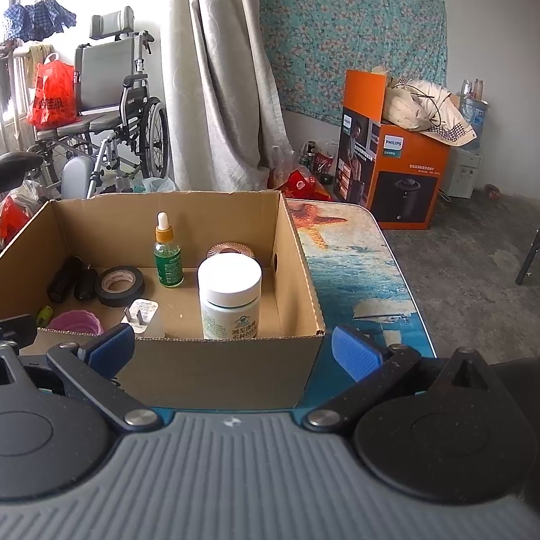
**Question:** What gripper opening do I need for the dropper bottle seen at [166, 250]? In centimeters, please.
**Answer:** Looks like 3.3 cm.

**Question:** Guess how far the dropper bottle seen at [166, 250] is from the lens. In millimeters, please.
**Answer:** About 367 mm.

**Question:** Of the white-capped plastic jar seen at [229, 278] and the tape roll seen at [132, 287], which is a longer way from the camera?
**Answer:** Farther: the tape roll

